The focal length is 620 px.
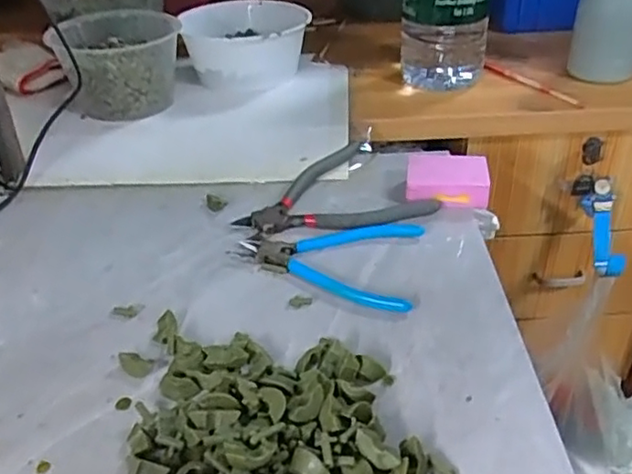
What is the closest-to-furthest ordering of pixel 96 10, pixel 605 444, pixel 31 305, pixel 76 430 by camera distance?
pixel 76 430 < pixel 31 305 < pixel 96 10 < pixel 605 444

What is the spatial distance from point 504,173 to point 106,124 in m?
0.476

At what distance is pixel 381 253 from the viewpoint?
0.501 meters

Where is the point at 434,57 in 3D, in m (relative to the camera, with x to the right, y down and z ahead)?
(0.152, -0.229, 0.783)

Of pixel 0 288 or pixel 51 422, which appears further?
pixel 0 288

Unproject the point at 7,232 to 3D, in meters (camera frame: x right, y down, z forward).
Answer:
(-0.279, -0.004, 0.568)

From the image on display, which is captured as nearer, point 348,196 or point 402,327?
point 402,327

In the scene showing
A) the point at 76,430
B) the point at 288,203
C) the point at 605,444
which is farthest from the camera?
the point at 605,444

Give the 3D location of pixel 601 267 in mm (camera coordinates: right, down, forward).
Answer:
(341, 36, 727)

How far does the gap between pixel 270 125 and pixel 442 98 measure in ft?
0.696

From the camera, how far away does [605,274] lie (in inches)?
28.34

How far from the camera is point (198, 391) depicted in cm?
39.5

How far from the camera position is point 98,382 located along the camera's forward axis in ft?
1.344

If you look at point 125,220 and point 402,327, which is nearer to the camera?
point 402,327

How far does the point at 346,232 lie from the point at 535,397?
0.686ft

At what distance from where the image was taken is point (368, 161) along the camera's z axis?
0.634 meters

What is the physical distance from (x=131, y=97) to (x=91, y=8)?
0.535 ft

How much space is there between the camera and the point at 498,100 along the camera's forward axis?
28.66 inches

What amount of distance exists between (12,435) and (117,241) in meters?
0.208

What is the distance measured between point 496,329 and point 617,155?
0.415 metres

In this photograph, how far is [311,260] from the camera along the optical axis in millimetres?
497

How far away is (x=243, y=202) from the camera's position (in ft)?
1.877

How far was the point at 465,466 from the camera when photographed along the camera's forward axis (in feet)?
1.112
